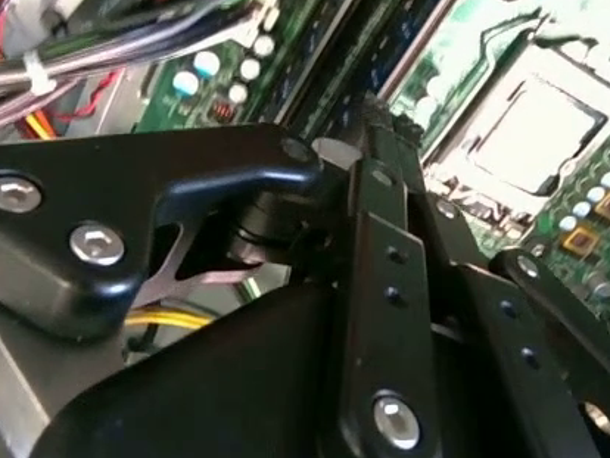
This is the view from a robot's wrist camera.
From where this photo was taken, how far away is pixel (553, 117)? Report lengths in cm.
18.8
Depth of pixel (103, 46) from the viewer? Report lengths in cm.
12.0
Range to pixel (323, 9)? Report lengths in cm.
16.4
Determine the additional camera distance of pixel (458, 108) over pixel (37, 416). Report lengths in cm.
12.6
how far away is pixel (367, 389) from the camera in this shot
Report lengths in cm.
6.7
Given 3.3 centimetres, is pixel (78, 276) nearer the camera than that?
No
